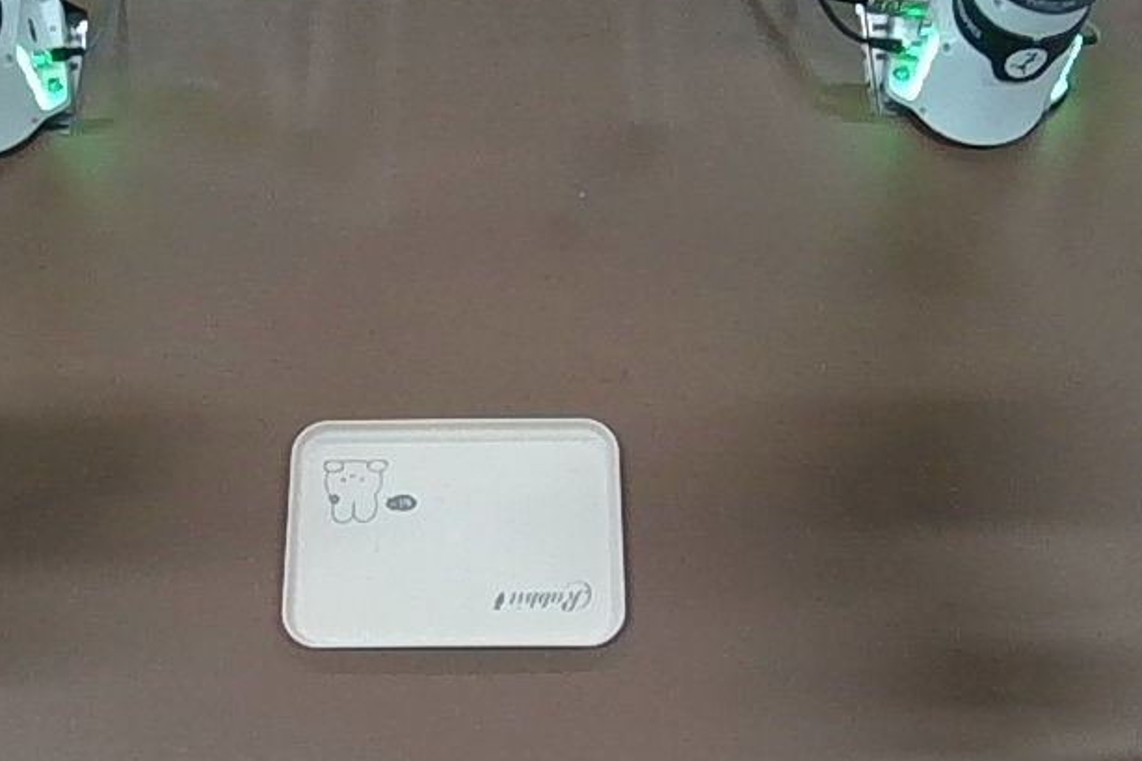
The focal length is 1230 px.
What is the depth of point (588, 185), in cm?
124.8
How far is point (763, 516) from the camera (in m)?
1.132
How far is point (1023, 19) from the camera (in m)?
1.112
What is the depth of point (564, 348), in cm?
119.5
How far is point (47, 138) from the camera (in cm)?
129.1
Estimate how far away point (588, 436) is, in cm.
115.4
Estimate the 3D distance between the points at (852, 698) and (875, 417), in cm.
27.3
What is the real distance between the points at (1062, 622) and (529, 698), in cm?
48.0
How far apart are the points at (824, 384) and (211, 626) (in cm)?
61.8
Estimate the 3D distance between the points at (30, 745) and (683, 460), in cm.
63.8
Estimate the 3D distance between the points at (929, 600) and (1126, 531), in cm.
20.0
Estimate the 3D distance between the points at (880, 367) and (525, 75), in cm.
48.2
